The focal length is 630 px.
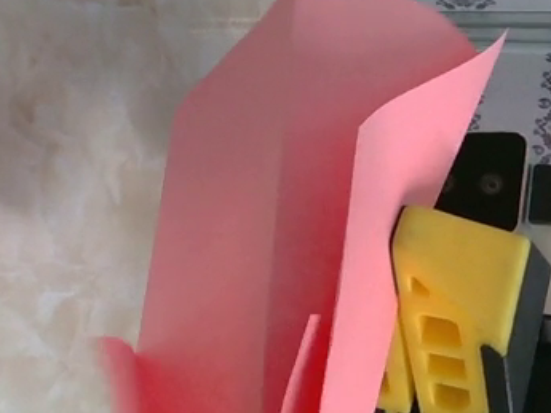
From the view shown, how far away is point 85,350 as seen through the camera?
29.0 centimetres

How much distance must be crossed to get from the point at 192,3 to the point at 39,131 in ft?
0.439

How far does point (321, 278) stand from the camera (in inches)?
5.26

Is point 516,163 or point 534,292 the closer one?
point 534,292

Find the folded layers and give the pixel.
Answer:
(254, 329)

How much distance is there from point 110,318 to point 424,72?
0.670ft

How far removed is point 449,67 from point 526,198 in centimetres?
9.0

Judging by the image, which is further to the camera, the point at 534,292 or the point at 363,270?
the point at 534,292

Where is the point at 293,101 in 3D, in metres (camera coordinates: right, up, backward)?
(0.004, 0.024, -0.149)

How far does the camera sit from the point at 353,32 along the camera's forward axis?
0.164 m

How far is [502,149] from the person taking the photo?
24.7 cm

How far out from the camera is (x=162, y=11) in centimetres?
31.5

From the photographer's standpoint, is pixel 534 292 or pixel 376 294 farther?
pixel 534 292

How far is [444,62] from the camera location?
17.4cm

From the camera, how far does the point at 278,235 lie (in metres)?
0.137

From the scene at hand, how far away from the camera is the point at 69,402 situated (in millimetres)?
283

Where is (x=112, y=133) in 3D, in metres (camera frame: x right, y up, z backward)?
(-0.076, 0.034, -0.290)

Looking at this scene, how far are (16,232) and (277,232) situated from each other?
14.4cm
